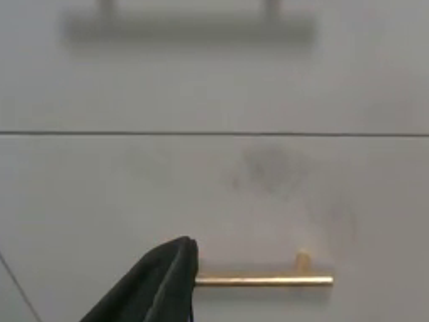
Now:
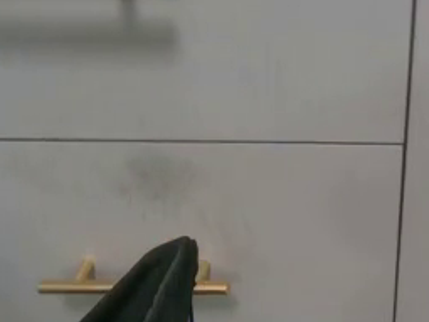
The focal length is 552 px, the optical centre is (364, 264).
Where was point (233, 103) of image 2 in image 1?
[358, 98]
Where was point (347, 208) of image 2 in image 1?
out of view
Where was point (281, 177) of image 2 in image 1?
[393, 172]
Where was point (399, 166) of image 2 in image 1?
out of view
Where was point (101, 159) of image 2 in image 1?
[219, 153]
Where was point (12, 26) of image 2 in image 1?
[155, 20]
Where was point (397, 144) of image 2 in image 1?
out of view
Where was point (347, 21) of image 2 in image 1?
out of view
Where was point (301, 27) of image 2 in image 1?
out of view
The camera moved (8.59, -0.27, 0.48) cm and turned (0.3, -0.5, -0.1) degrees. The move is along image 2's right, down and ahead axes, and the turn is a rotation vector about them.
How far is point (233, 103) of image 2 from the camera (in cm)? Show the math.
Same point in image 1: (358, 98)
Lens distortion: small
Corrected for the turn = (358, 98) rotated by (-0.3, 0.5, 0.1) degrees = (363, 101)
Disparity in x = 363 - 233 = 130 px
Pixels from centre = 363 - 364 = -1 px
Depth = (focal length · move right - pixels from centre · move ahead) / disparity = (552 · 8.59 - (-1) · 0.48) / 130 = (4741.68 - (-0.48)) / 130 = 4742.16 / 130 = 36.5 cm
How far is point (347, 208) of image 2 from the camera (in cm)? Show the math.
Same point in image 1: out of view, so can't triangulate
Depth ≈ 42.7 cm
